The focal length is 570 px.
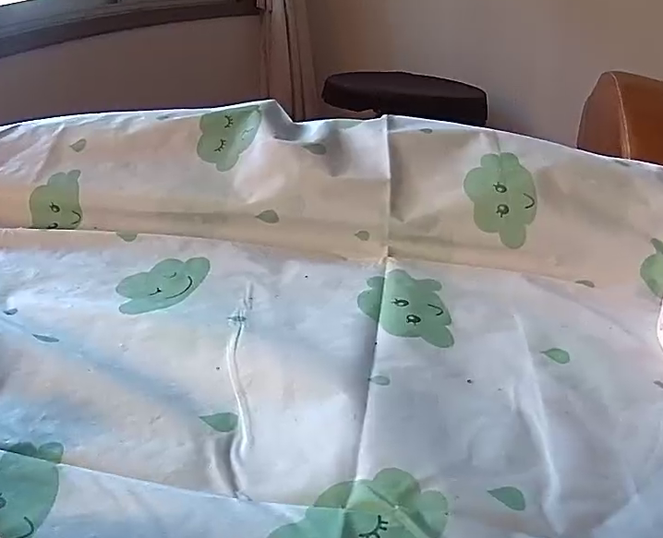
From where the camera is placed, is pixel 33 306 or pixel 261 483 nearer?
pixel 261 483

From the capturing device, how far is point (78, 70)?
4.850 feet

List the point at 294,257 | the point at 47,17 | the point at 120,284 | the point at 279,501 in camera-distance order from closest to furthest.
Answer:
1. the point at 279,501
2. the point at 120,284
3. the point at 294,257
4. the point at 47,17

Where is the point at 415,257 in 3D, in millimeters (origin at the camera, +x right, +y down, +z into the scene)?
(47, -8, 318)

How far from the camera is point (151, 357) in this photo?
8.91 inches

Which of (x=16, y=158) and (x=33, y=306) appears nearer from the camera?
(x=33, y=306)

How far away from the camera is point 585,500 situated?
0.554 ft

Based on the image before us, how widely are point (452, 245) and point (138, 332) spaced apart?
6.96 inches

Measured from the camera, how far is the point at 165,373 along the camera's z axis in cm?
21.7

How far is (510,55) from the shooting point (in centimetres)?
215.1

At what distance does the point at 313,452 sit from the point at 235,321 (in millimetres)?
88

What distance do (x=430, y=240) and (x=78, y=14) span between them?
62.42 inches

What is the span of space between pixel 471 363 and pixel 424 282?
6.7 cm

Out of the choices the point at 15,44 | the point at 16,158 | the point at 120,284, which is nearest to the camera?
the point at 120,284

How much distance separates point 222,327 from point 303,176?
0.124m

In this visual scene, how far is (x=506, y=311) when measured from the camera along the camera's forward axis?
0.275 m

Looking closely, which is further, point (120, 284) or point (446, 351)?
point (120, 284)

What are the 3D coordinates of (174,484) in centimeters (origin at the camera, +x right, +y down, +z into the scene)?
(-5.0, 6.8, 16.7)

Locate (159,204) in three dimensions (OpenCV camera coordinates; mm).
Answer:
(-105, -43, 343)

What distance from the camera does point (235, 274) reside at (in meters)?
0.297

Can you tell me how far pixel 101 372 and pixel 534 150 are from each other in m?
0.286

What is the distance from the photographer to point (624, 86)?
117.6 centimetres

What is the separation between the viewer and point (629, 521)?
0.530 ft
